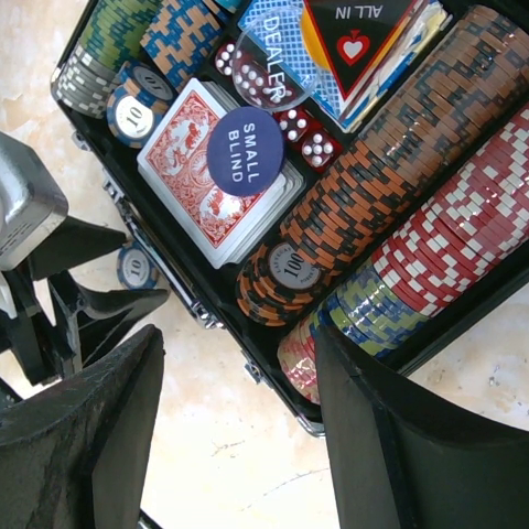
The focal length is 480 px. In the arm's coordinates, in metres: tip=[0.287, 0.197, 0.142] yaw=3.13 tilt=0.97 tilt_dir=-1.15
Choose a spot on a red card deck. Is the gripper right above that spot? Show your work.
Red card deck: at (196, 192)
Spot straight below the gripper: (339, 308)
Gap right in the image ≈ -0.092 m
Gap up in the image ≈ 0.061 m
Image right, in the arm's axes = (cos(yaw), sin(yaw)) = (cos(3.13), sin(3.13)) = (-1.000, 0.012)
Image up, in the arm's axes = (-sin(yaw), cos(yaw)) = (-0.012, -1.000)
Move = gap right × image right + gap up × image up = -0.092 × (-1.000, 0.012) + 0.061 × (-0.012, -1.000) = (0.091, -0.062) m
New position = tip + move = (0.287, 0.197) + (0.091, -0.062) = (0.378, 0.135) m
Length of the move = √(0.091² + (-0.062)²) = 0.110 m
Lined up (within 0.02 m)? 0.110 ≥ 0.02, so no
